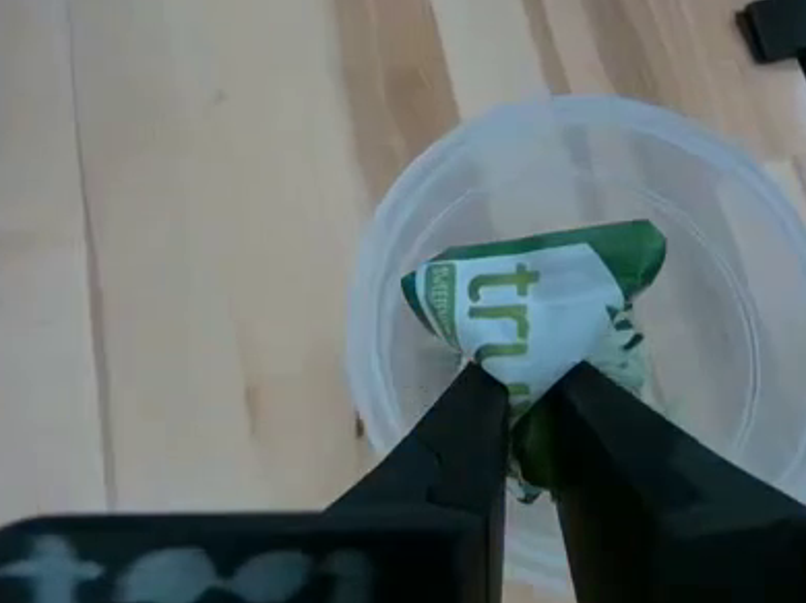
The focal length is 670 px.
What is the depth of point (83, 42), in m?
0.256
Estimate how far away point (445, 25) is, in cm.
27.0
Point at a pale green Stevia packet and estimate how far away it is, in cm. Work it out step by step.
Pixel: (523, 300)
Endpoints: (529, 236), (551, 385)
Span in pixels = sqrt((551 - 529)^2 + (385 - 236)^2) = 151 px
True span ≈ 2.3 cm
Depth = focal length * true span / span in pixels = 670 * 2.3 / 151 = 10.2 cm
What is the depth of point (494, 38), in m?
0.269
